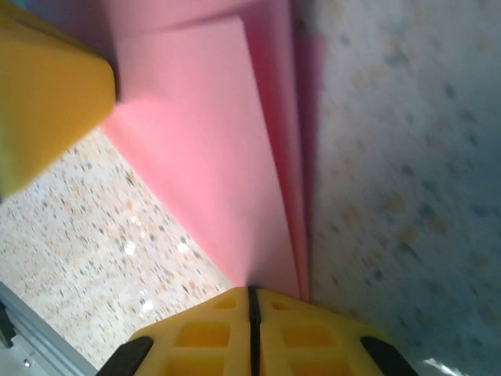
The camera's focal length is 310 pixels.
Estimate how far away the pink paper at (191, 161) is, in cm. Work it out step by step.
True size ≈ 6.5 cm
Opposite edges: (162, 33), (214, 263)
Size in the image = √((214 − 162)² + (263 − 33)²) = 236 px
Depth = focal length × true size ÷ size in the image = 310 × 6.5 ÷ 236 = 8.5 cm
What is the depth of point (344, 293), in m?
0.074
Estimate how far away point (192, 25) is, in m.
0.067
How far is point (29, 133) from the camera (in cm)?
6.4
